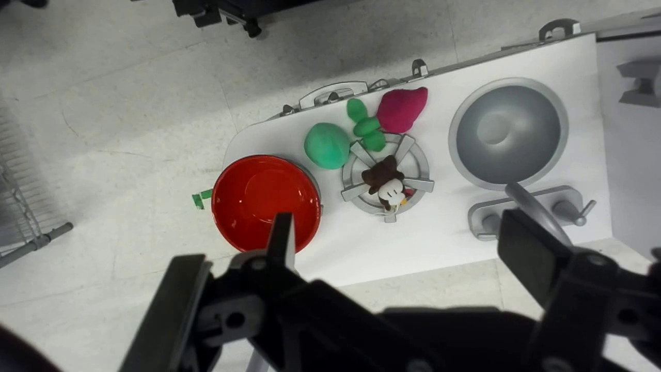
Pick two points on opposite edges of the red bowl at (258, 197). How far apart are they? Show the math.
True size: about 16.0 cm
Opposite edges: (211, 202), (320, 203)
Size in pixels = sqrt((320 - 211)^2 + (203 - 202)^2) = 109 px
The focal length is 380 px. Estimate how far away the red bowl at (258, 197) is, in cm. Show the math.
Distance = focal length * true size / size in pixels = 380 * 16.0 / 109 = 55.8 cm
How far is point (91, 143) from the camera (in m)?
1.143
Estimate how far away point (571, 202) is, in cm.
51.8
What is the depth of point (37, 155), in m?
1.173
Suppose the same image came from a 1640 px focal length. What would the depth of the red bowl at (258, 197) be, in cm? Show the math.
Distance = focal length * true size / size in pixels = 1640 * 16.0 / 109 = 240.7 cm
